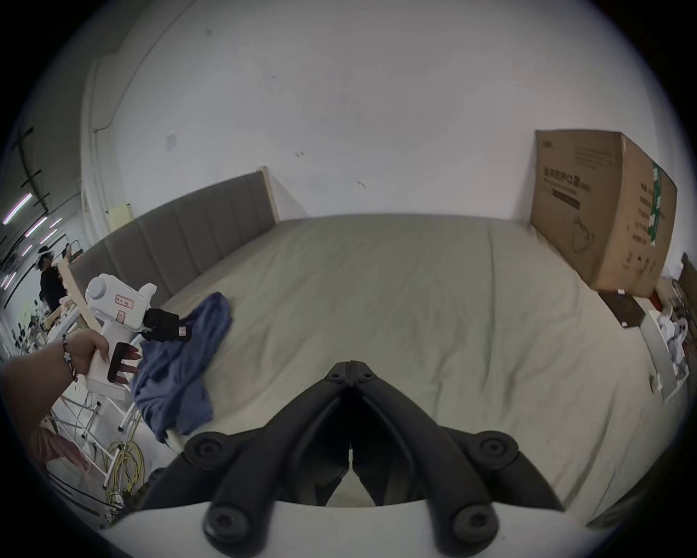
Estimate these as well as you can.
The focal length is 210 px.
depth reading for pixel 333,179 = 41.1 inches.
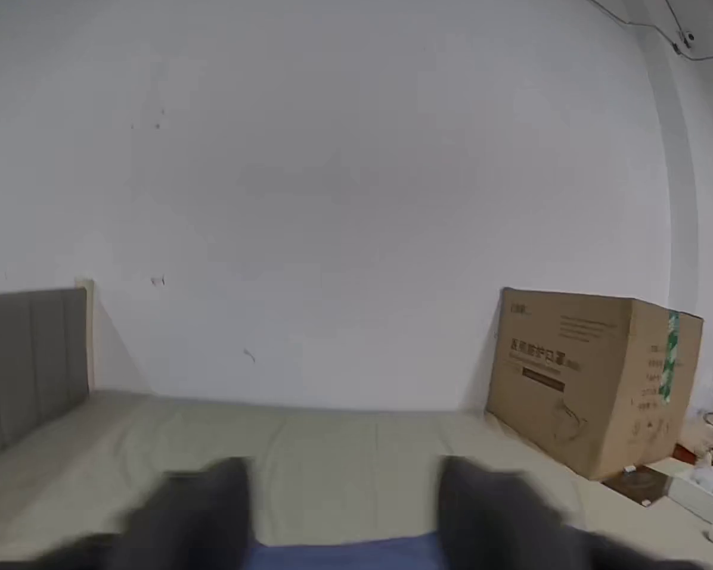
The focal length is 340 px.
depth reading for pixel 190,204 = 40.4 inches.
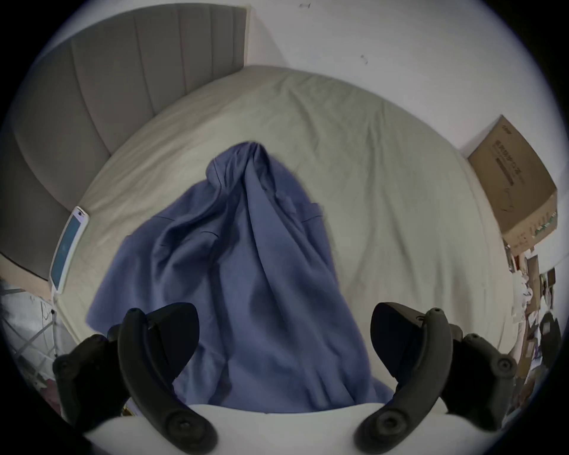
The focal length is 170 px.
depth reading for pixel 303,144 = 10.7 inches.
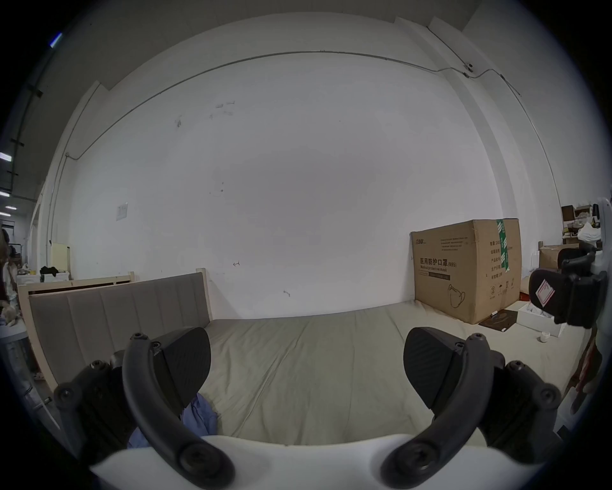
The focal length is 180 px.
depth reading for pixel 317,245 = 47.0 inches.
